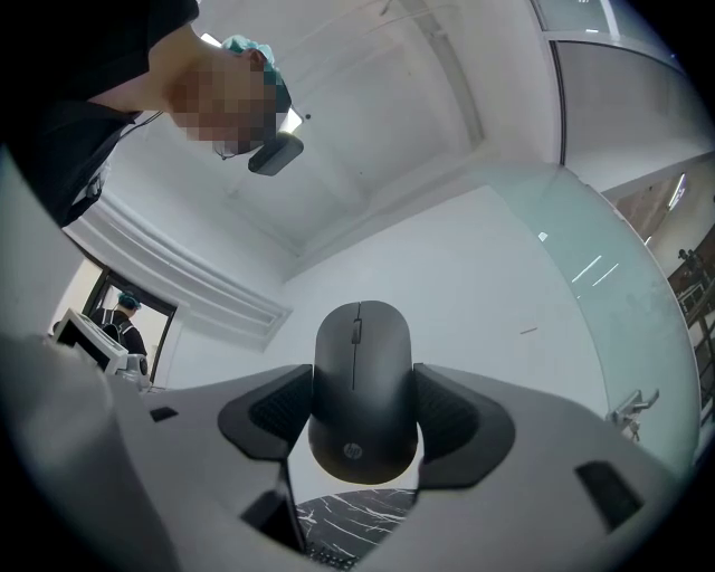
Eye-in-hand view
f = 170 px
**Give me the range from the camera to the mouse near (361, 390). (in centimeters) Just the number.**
7.8

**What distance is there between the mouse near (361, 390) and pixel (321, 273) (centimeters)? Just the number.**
161.2

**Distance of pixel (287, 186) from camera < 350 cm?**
yes

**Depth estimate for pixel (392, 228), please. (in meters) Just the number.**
1.333

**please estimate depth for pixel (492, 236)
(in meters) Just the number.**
0.831

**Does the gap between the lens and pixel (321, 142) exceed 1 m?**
yes

